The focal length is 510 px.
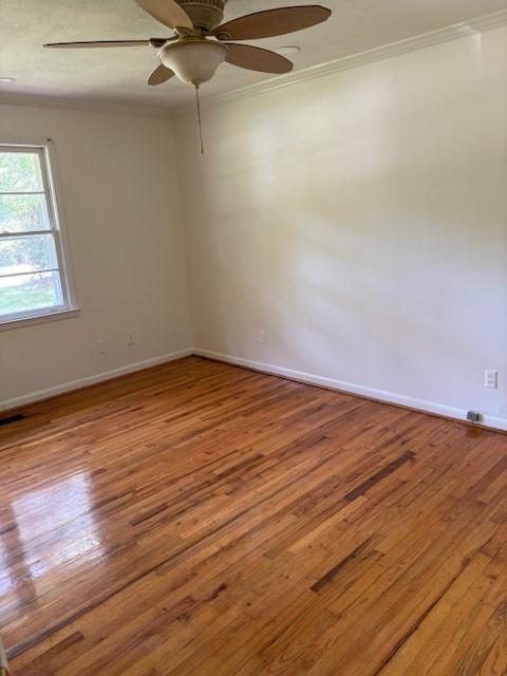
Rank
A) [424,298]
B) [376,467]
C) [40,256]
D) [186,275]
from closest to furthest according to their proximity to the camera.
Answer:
1. [376,467]
2. [424,298]
3. [40,256]
4. [186,275]

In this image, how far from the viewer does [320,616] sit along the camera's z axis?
6.34 ft

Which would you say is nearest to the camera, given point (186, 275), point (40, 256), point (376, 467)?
point (376, 467)

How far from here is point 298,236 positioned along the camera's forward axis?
429 cm

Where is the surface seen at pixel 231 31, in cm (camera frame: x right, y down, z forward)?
(-9, -125, 208)

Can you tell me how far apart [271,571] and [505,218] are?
243cm

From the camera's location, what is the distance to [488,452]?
121 inches

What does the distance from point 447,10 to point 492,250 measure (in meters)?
1.38

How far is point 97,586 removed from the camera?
217 cm

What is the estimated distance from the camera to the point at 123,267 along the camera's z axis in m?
4.99

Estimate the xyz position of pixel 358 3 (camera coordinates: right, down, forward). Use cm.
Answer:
(54, -171, 261)

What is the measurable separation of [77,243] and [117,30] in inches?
87.5

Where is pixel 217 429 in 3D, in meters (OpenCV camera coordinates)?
(-0.26, 0.66, 3.69)

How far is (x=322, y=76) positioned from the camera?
12.5ft

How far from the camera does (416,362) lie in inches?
147

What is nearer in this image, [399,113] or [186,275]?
[399,113]

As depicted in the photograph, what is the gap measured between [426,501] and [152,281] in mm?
3544

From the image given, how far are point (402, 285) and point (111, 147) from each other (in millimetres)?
2966

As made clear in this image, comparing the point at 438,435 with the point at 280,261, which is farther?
the point at 280,261

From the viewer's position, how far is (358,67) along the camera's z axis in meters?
3.59

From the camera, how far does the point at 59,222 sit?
4473mm

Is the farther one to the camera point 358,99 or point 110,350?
point 110,350

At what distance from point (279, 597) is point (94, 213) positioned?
149 inches
